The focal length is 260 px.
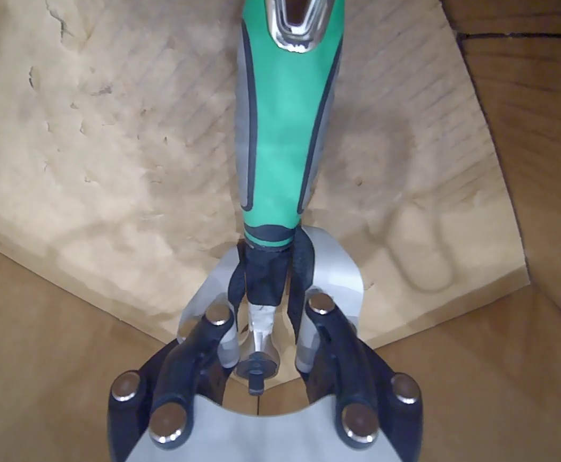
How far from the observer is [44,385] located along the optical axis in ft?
0.401

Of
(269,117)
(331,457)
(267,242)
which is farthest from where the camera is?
(267,242)

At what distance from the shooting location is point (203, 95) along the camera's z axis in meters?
0.090

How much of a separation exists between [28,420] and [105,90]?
0.152 metres

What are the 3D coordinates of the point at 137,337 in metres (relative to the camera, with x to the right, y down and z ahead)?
(-0.097, 0.072, 0.172)

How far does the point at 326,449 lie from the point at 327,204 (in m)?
0.087

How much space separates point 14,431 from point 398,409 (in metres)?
0.162

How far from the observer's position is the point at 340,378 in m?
0.066

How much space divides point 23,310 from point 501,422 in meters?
0.254

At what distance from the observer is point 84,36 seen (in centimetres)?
7.9

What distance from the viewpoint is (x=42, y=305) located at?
0.455ft

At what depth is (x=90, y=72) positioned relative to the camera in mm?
85

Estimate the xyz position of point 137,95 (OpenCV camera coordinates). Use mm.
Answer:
(-51, -48, 90)

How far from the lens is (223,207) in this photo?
11.8 centimetres

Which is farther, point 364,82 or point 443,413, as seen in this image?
point 443,413

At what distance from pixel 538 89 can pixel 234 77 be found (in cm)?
9.0

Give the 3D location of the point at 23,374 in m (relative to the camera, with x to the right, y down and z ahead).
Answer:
(-0.127, 0.071, 0.118)

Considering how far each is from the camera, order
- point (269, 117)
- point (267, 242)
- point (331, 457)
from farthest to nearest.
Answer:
point (267, 242), point (269, 117), point (331, 457)

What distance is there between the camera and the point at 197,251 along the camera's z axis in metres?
0.134

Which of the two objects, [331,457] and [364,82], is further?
[364,82]

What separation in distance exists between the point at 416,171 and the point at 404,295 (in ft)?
0.264

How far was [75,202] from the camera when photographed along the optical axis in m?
0.116
